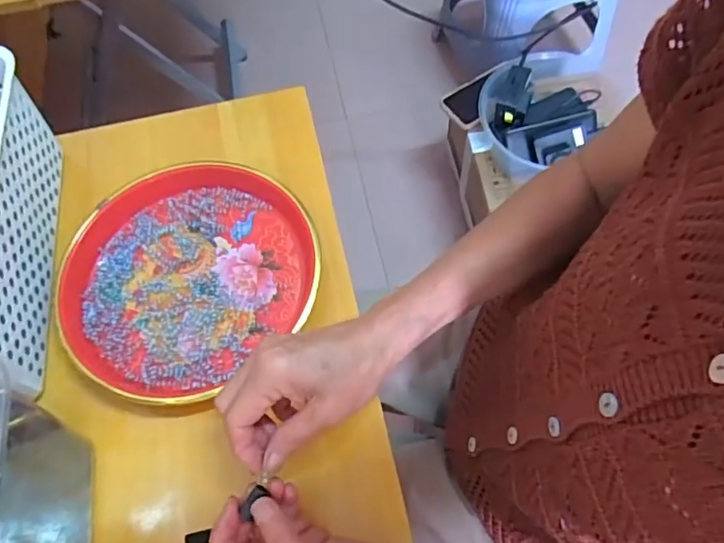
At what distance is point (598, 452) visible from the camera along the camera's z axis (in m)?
0.272

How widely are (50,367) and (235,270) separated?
16.9 centimetres

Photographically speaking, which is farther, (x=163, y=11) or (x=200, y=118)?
(x=163, y=11)

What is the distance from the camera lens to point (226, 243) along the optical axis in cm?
48.5

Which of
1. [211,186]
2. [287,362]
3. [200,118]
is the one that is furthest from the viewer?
[200,118]

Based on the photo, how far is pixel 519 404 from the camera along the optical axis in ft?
1.199

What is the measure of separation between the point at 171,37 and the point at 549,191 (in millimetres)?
1132

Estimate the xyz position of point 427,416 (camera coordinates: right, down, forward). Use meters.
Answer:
(0.064, 0.142, 0.520)

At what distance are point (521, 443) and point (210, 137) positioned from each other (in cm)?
42.4

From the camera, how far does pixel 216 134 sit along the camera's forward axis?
0.561 m

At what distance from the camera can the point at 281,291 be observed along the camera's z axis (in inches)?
18.21

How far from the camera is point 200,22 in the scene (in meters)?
1.219

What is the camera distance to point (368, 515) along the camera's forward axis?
407 mm

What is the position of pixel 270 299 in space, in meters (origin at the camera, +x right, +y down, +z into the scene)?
(-0.079, 0.025, 0.459)

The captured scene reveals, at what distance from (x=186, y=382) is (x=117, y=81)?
3.666 feet

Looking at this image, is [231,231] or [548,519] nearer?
[548,519]

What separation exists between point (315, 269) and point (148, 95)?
109.2 centimetres

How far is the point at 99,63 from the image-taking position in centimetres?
123.8

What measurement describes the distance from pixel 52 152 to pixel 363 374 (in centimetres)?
40.0

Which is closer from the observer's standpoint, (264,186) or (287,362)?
(287,362)

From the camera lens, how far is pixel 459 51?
1309 millimetres

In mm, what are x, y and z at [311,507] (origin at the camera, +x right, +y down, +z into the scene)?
(-39, 179, 402)

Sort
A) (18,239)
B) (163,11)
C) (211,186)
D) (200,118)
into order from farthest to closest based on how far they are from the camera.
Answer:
(163,11)
(200,118)
(211,186)
(18,239)
